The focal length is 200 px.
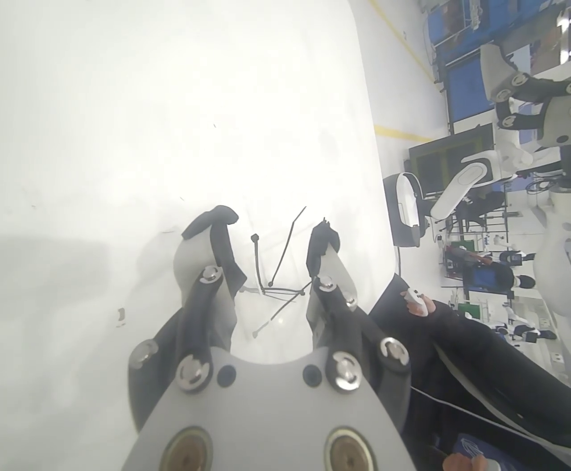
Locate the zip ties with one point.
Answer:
(271,284)

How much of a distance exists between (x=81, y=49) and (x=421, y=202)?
2240mm

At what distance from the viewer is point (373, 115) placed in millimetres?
2089

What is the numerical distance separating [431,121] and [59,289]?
5442 millimetres

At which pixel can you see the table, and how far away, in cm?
(133, 111), 14.3 cm

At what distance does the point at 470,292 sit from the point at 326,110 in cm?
618.9

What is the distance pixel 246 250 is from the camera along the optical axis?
198 millimetres

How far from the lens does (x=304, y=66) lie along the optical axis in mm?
283

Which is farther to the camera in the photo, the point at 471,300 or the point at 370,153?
the point at 471,300

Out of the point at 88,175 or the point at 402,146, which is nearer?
the point at 88,175

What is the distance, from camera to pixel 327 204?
0.994 feet

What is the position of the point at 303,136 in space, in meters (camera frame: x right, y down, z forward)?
(0.040, -0.135, 0.275)

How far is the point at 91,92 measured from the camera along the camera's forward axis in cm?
12.8

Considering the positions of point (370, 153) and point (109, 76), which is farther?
point (370, 153)

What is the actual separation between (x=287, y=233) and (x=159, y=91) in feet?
0.573

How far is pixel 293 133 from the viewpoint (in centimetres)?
26.1

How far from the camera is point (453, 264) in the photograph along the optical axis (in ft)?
13.693

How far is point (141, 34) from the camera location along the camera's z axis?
5.91 inches

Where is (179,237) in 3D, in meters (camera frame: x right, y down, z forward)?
(-0.076, 0.002, 0.158)
